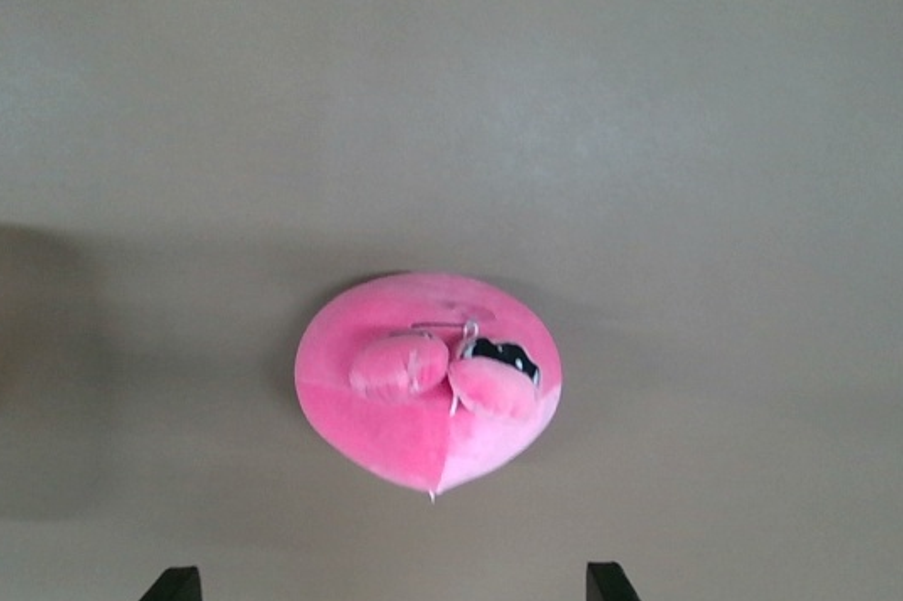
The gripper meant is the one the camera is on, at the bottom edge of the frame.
What's the hand-relative offset to the toy at pixel (428, 374)?
right: 0.3in, up: 0.7in, forward: 7.7in
